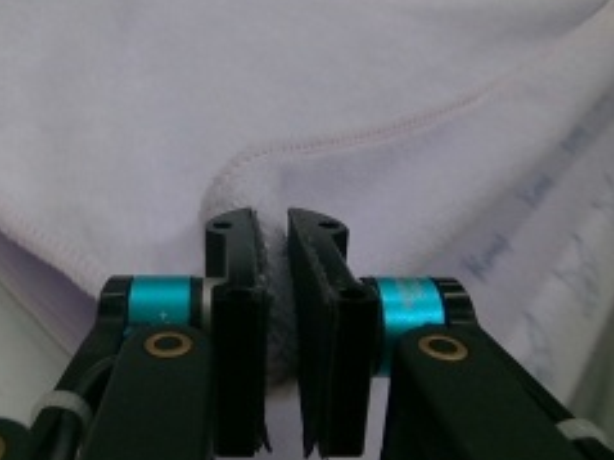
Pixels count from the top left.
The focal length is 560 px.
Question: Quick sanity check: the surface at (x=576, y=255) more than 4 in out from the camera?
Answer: Yep

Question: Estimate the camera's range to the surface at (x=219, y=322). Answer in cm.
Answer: About 8.1 cm

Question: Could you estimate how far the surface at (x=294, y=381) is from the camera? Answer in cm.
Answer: About 9.8 cm

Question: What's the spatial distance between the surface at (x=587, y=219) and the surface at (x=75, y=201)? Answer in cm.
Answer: About 19.3 cm

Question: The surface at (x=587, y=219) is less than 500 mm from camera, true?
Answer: Yep

